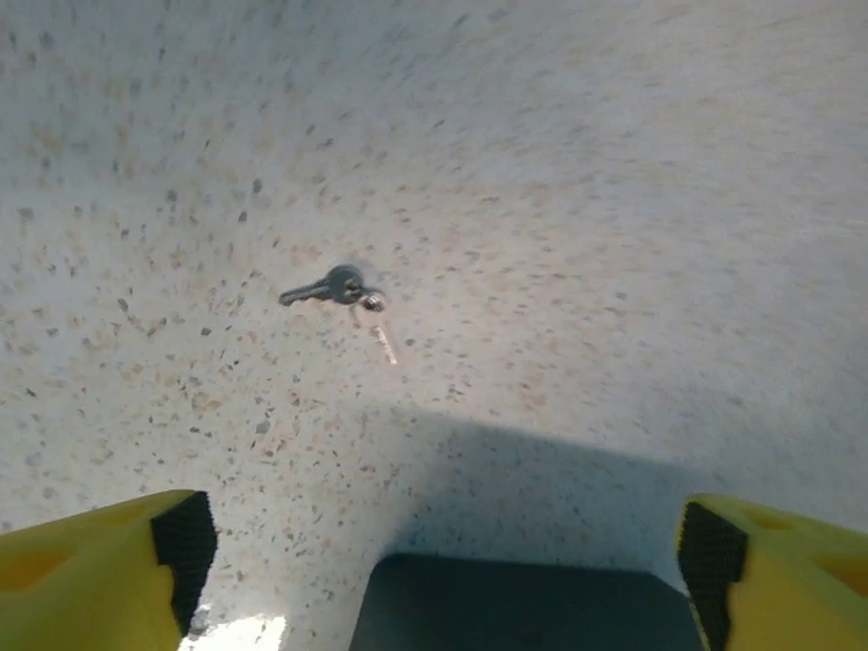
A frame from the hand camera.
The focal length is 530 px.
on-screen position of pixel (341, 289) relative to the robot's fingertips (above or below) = Above.
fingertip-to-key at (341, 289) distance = 116 millimeters.
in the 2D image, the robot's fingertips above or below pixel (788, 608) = Above.
